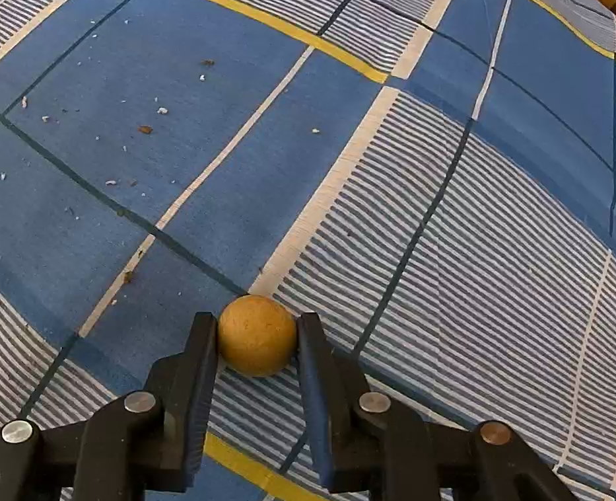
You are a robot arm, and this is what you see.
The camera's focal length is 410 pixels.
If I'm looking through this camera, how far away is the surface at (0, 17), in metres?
~0.144 metres.

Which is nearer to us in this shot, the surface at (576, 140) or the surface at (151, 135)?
The surface at (151, 135).

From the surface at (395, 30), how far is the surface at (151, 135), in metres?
~0.125 metres.

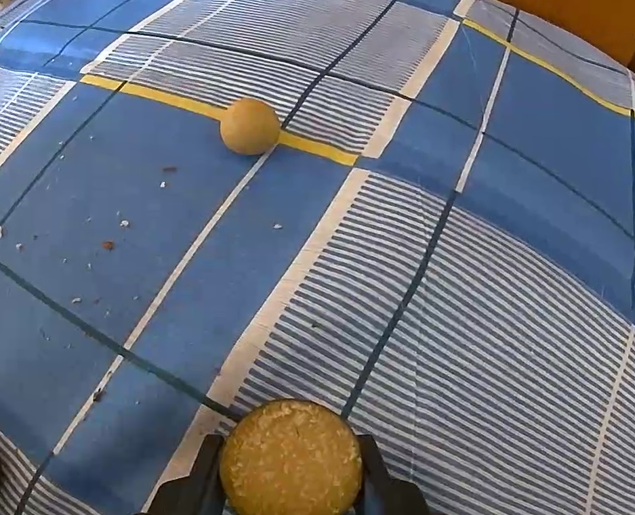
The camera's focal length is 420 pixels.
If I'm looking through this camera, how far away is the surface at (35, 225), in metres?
~0.150 metres.

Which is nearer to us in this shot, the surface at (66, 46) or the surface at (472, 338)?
The surface at (472, 338).

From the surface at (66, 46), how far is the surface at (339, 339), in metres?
~0.256 metres.

